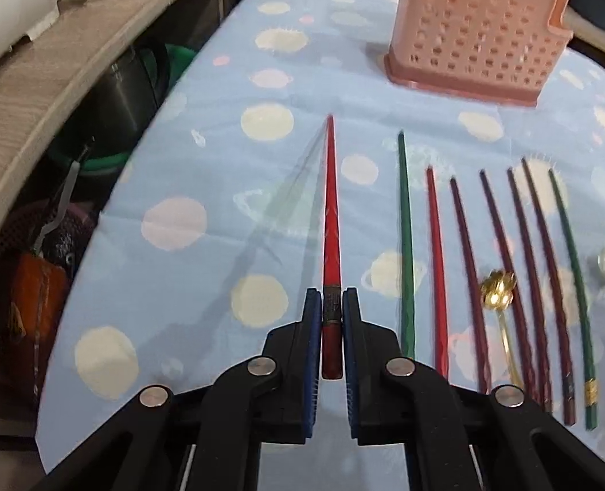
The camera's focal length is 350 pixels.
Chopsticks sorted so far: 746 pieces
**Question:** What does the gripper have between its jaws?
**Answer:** A red chopstick.

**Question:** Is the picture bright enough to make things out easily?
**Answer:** Yes, it's well lit.

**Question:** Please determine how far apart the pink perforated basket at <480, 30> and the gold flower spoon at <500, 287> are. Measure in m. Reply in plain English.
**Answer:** A string stretched from the pink perforated basket at <480, 30> to the gold flower spoon at <500, 287> would measure 0.231 m.

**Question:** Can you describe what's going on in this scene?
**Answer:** A black two-jawed gripper is over a light blue tablecloth with pale spots, with a red stick between its jaws. To the right lie more red, dark red and green chopsticks along with a gold spoon, and a pink perforated basket stands at the back. A wooden surface and some darker items are visible off to the left.

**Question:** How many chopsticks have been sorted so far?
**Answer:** 746 pieces

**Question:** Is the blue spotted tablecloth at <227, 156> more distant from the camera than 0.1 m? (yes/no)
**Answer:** yes

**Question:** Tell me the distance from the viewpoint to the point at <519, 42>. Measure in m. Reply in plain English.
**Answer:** The point at <519, 42> sits 0.250 m from the camera.

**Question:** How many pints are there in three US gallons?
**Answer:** There are 24 pints in three US gallons.

